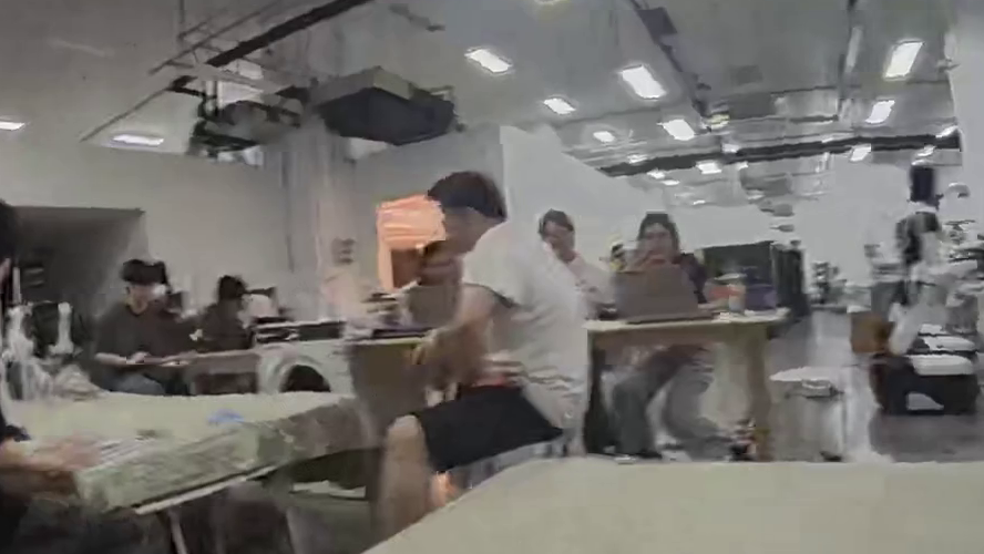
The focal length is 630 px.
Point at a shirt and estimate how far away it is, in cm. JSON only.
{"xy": [535, 331], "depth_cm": 177.2}
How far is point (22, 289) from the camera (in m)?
5.353
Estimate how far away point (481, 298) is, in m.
1.745
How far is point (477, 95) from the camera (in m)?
7.885
